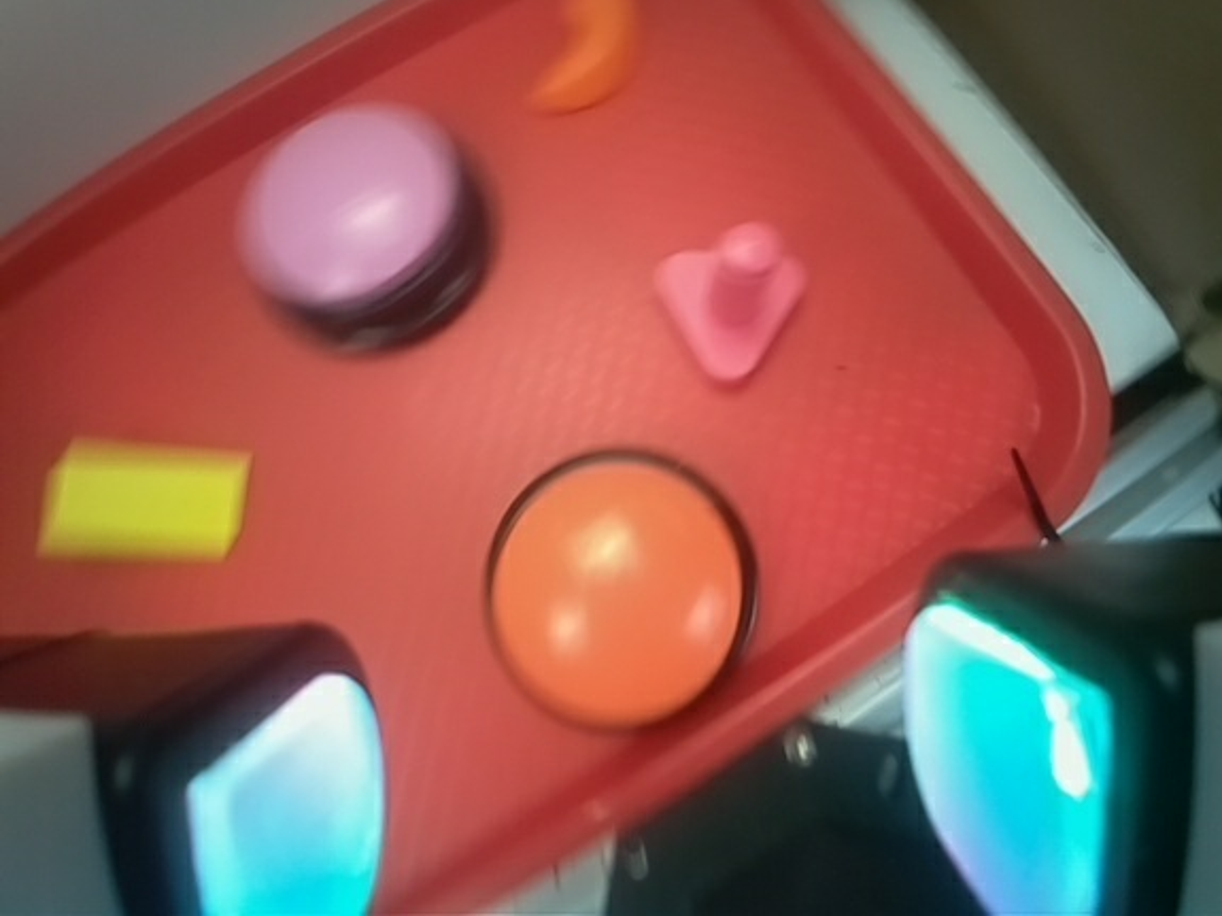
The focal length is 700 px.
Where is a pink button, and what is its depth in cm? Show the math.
Pixel: (351, 202)
Endpoints: (266, 290), (433, 123)
Span in the image = √((433 − 266)² + (290 − 123)²) = 236 px
Physical span ≈ 8.0 cm
Depth = focal length × physical span ÷ span in the image = 700 × 8.0 ÷ 236 = 23.7 cm
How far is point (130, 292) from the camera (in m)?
0.266
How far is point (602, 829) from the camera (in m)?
0.204
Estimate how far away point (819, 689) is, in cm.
21.3
